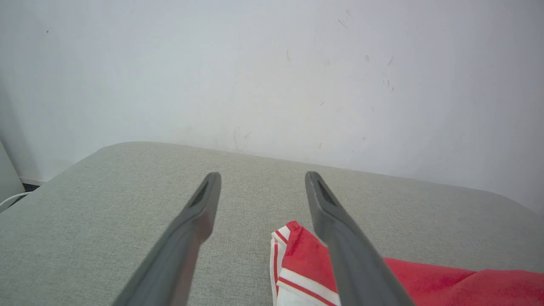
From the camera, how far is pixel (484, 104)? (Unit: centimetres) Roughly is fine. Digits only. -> 57
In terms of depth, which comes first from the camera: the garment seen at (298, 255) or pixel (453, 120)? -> garment seen at (298, 255)
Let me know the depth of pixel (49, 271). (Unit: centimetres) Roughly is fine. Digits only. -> 20
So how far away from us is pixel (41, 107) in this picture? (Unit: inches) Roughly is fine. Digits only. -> 24
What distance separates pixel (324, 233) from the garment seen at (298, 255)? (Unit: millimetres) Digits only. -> 150
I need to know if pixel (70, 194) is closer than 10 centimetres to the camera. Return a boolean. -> false
